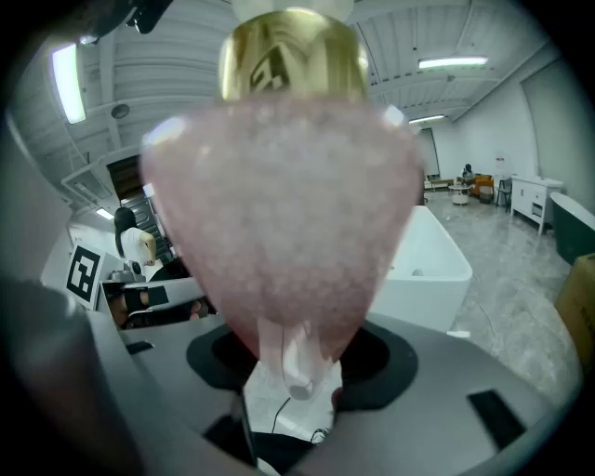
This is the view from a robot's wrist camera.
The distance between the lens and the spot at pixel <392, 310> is 62.4 cm.
